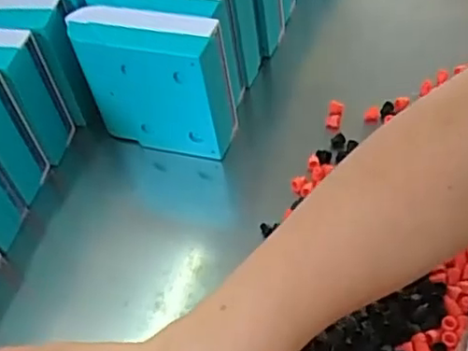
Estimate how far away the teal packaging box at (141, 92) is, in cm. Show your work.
Endpoints: (67, 16), (224, 156)
Physical span ≈ 16.6 cm
Apparent span = √((224 − 67)² + (156 − 16)²) = 210 px
Focal length ≈ 620 px
Depth = focal length × physical span / apparent span = 620 × 16.6 / 210 = 49.0 cm
